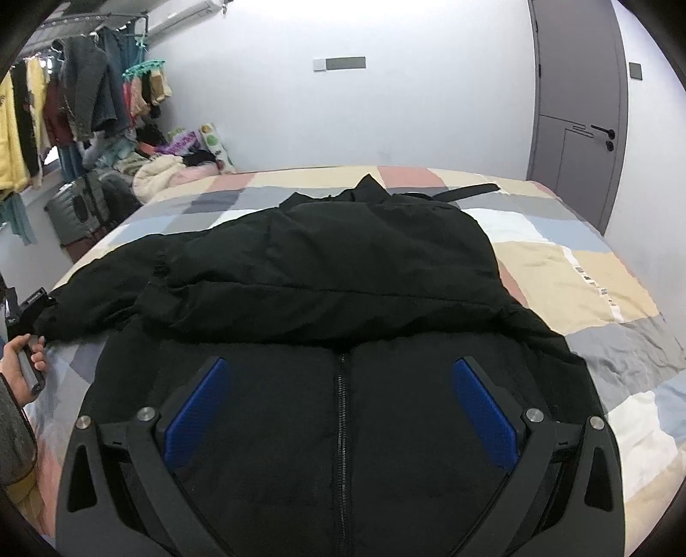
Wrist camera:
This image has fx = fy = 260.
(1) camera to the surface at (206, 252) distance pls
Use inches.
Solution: around 10.4 inches
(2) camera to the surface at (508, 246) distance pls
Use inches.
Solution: around 17.1 inches
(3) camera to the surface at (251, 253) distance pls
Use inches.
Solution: around 10.3 inches
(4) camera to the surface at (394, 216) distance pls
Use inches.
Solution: around 11.5 inches
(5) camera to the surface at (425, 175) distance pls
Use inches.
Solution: around 30.0 inches
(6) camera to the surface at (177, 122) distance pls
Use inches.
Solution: around 58.7 inches
